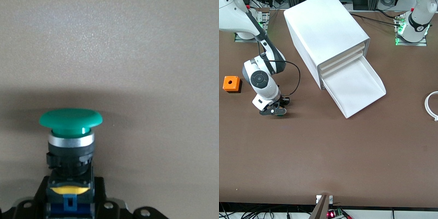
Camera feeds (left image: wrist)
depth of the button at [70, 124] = 0.12 m.
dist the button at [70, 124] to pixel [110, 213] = 0.05 m.
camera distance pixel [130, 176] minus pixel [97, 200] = 0.04 m.
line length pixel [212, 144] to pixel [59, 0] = 0.15 m.
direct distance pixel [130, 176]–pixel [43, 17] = 0.13 m.
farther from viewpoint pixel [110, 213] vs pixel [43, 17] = Pixel [43, 17].
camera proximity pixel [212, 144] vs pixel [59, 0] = Pixel [59, 0].
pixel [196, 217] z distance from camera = 0.17 m.
